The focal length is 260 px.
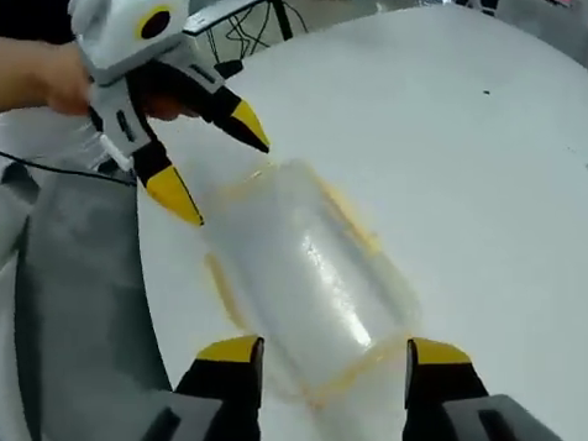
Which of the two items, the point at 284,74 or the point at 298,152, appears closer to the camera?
the point at 298,152

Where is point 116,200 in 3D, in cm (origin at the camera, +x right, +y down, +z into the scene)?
(-30.6, -3.0, 37.2)

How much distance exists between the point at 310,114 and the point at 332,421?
0.384 meters

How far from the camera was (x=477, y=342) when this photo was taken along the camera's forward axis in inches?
6.48

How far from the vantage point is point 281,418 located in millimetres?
181

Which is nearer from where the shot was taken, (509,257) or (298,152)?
(509,257)

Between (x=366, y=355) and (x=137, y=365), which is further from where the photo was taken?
(x=137, y=365)

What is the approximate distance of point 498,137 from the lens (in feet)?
0.846

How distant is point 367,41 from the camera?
0.475 meters

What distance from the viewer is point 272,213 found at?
0.292 meters

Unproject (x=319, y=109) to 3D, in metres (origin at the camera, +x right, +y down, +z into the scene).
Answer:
(0.035, -0.168, 0.369)

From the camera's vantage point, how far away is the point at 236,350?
3.59 inches

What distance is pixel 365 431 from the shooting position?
0.157 metres

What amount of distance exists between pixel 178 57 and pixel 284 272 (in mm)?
218

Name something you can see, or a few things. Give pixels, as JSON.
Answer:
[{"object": "clear container", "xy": [303, 268]}]

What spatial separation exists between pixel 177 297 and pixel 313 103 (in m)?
0.336

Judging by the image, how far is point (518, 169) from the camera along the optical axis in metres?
0.227

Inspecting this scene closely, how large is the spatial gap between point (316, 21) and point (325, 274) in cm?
345.5
